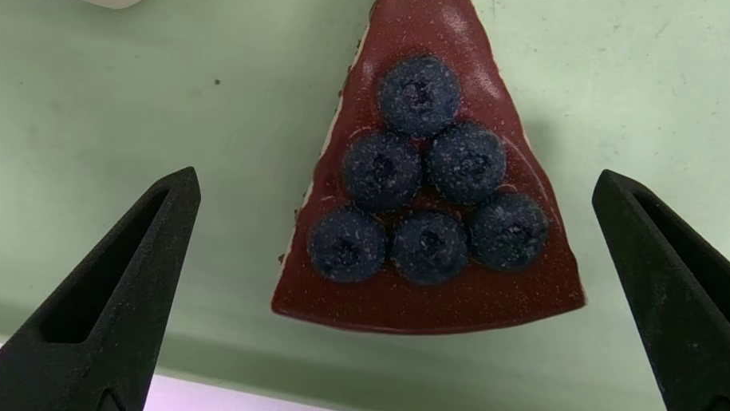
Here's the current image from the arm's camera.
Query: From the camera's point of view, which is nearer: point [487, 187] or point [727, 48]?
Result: It looks like point [487, 187] is nearer.
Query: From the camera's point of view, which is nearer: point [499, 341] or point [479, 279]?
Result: It looks like point [479, 279] is nearer.
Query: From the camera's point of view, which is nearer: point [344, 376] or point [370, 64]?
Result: It looks like point [370, 64] is nearer.
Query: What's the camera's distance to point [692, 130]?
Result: Looks like 0.146 m.
